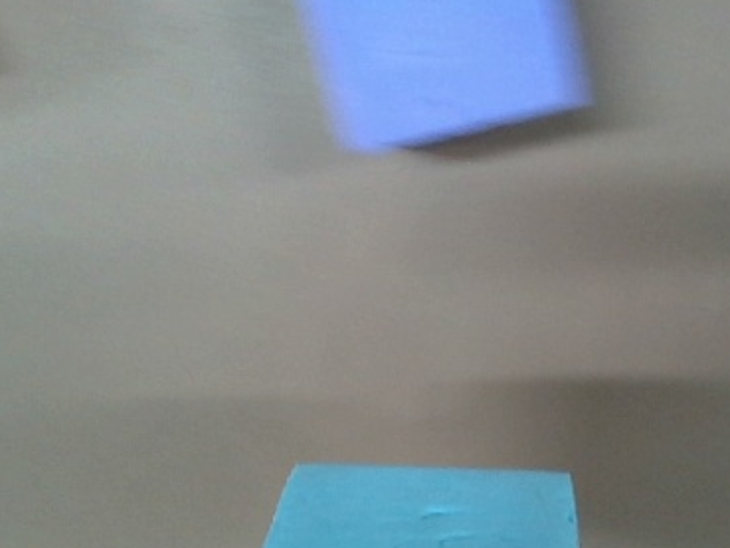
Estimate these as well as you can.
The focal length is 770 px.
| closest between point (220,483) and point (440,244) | point (440,244) |
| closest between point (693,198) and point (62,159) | point (693,198) |
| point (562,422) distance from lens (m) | 0.281 |
